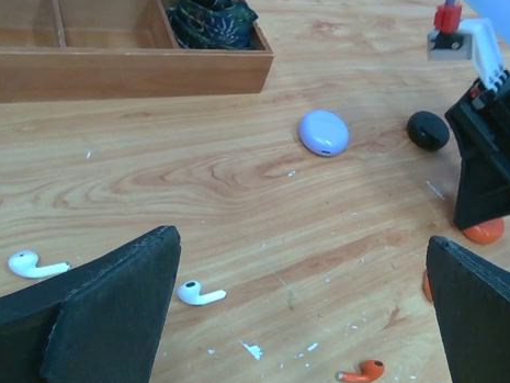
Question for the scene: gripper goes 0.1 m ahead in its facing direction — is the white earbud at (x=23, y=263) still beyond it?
No.
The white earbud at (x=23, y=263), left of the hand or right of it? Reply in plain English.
To grasp the white earbud at (x=23, y=263), the jaws have to slide left.
